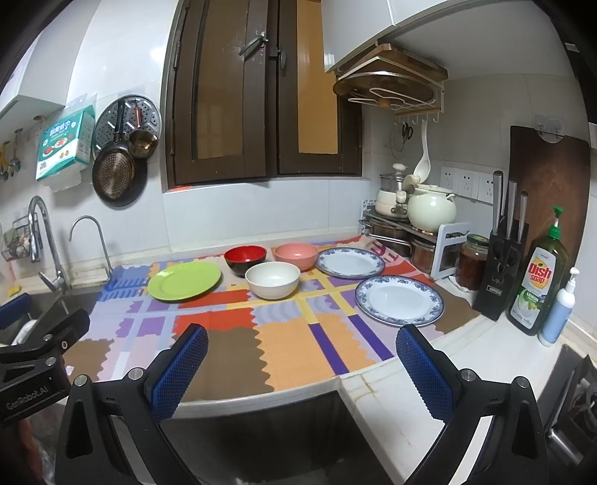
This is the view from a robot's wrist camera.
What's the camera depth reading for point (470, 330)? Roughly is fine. The camera sees point (470, 330) at a depth of 383 millimeters.
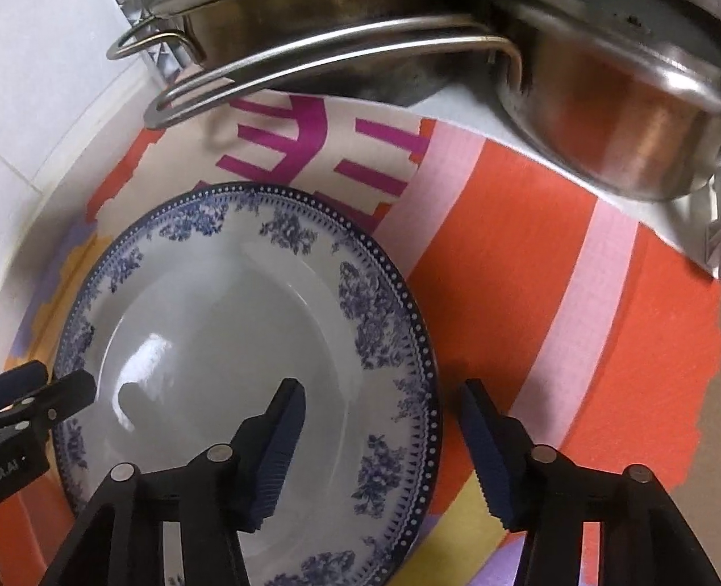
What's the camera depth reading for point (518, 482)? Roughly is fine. The camera sees point (518, 482) at a depth of 67 millimeters.
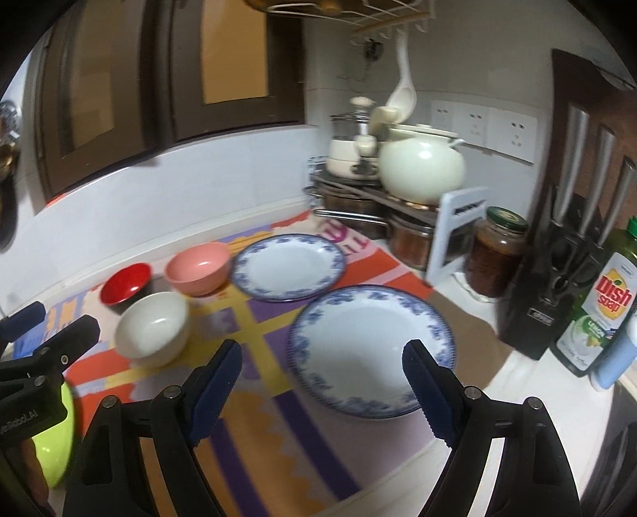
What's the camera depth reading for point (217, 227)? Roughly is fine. The camera sees point (217, 227) at a depth of 543 millimeters.
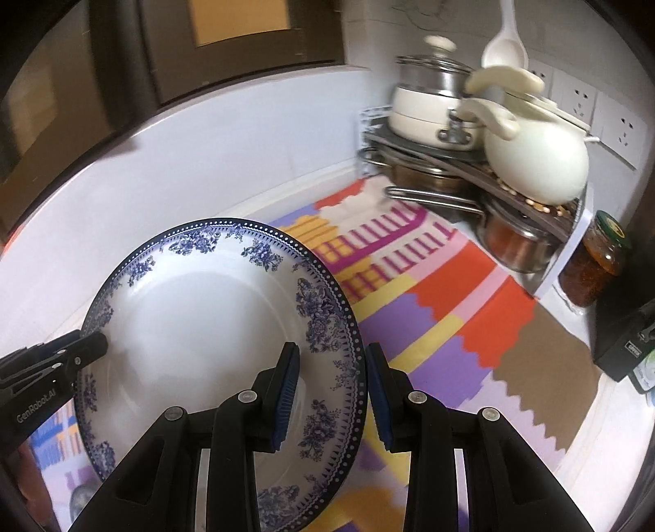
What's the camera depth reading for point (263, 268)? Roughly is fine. The camera sees point (263, 268) at a depth of 139 millimeters.
